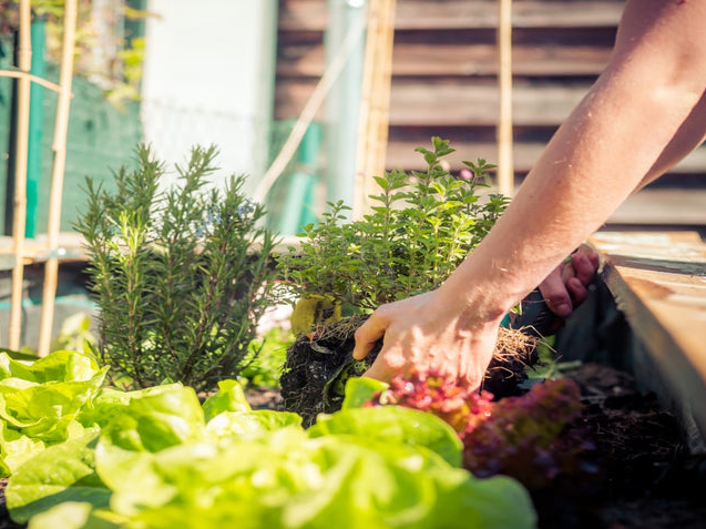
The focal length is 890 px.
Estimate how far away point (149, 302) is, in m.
0.833
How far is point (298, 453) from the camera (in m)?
0.590
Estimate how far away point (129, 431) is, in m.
0.647
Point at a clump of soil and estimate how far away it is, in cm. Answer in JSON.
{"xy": [338, 364], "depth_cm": 75.5}
